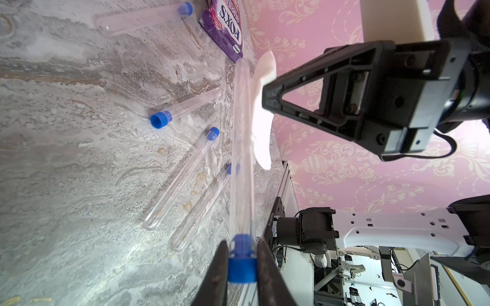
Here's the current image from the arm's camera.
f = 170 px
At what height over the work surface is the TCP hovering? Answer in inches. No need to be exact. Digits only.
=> 5
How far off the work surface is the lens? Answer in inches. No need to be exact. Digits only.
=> 7
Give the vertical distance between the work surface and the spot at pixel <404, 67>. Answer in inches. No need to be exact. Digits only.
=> 9
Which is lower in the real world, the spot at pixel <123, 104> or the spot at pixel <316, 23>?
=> spot at pixel <123, 104>
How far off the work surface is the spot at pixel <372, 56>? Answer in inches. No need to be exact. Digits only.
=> 8
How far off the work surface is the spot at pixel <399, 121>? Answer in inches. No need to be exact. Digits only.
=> 8
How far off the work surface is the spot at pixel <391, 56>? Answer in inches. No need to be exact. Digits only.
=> 8
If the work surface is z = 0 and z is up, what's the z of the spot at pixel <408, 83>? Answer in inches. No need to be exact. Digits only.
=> 9
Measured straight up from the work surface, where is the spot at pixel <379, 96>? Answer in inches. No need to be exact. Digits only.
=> 8
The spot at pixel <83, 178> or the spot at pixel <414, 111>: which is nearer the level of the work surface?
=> spot at pixel <83, 178>
